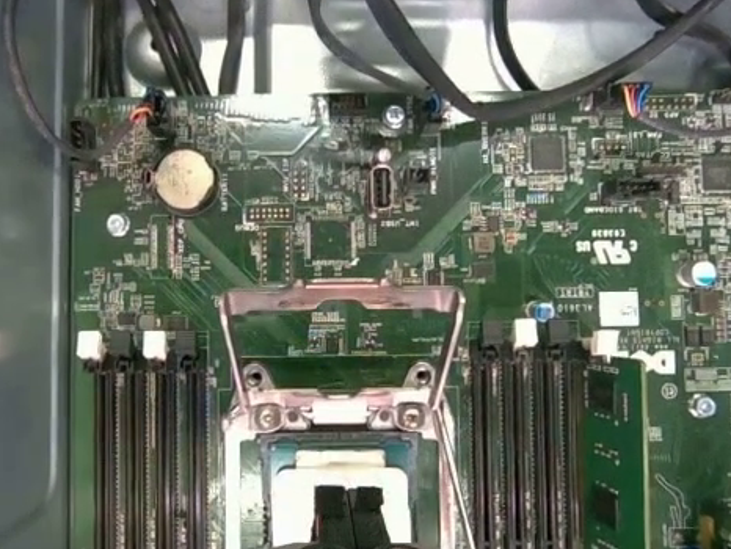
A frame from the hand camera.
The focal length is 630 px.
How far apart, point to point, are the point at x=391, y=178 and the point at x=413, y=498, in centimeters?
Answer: Approx. 10.3 cm
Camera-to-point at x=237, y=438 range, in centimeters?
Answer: Approx. 20.1 cm
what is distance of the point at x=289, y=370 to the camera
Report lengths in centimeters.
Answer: Approx. 20.6 cm
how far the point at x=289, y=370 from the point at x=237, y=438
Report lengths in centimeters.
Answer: Approx. 2.8 cm
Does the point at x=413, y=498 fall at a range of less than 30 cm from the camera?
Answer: Yes
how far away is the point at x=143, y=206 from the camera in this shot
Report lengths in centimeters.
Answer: Approx. 20.6 cm
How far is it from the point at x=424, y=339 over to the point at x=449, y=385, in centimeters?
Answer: Approx. 1.7 cm
